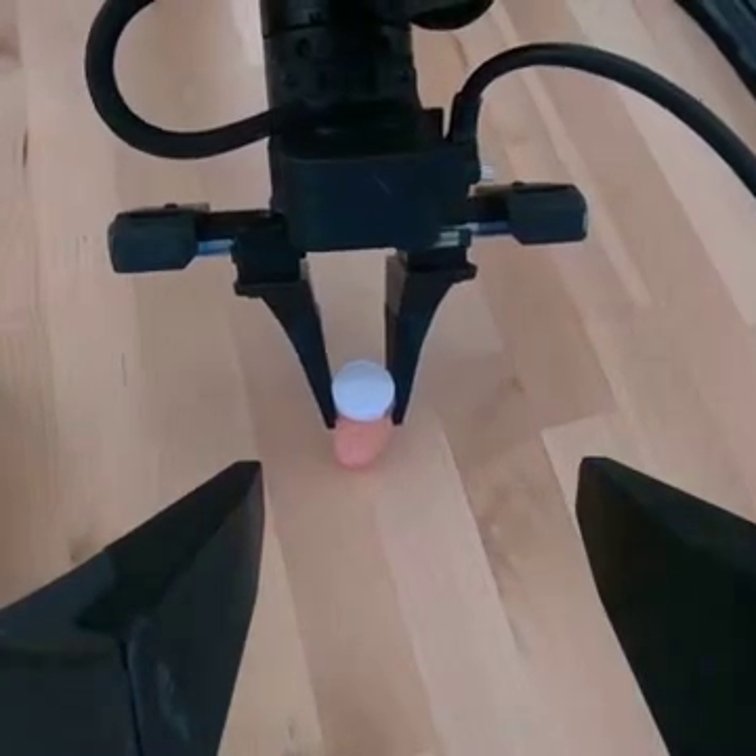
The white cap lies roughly 0.18m from the fingertips.
